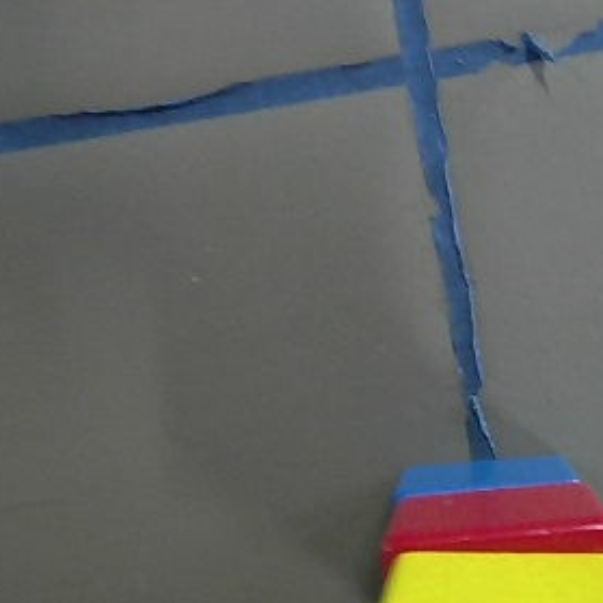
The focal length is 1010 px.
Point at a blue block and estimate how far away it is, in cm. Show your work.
Position in the image: (444, 478)
Opposite edges: (399, 485), (569, 465)
Apparent span = √((569 - 399)² + (485 - 465)²) = 171 px
Physical span ≈ 4.8 cm
Depth = focal length × physical span / apparent span = 1010 × 4.8 / 171 = 28.4 cm
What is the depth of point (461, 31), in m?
0.320
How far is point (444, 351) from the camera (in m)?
0.312
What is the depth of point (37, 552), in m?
0.307
